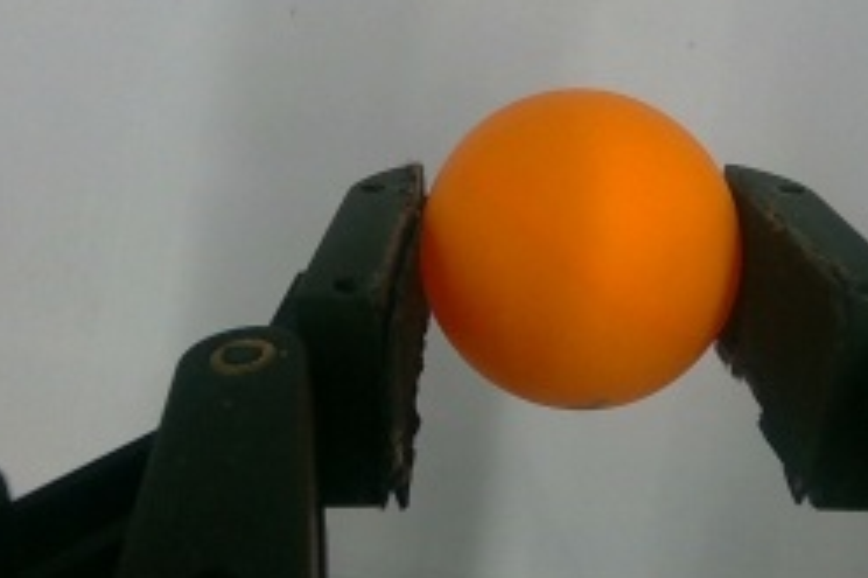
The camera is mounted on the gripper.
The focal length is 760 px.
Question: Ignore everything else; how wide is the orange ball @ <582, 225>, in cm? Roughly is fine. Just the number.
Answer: 3

